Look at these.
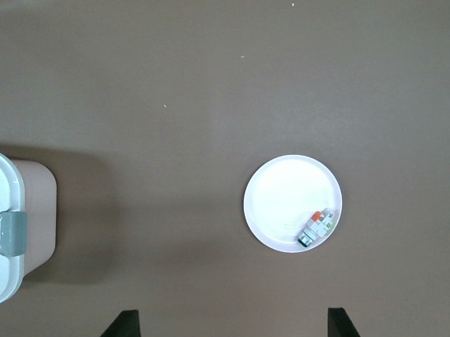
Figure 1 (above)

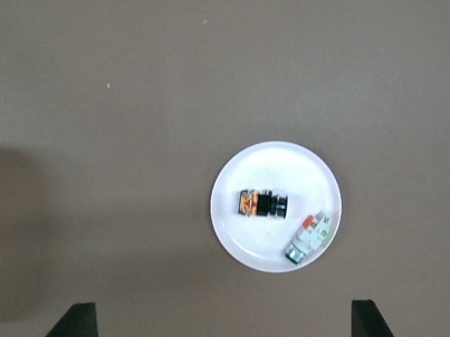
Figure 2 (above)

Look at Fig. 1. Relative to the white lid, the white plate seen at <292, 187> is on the right in the image.
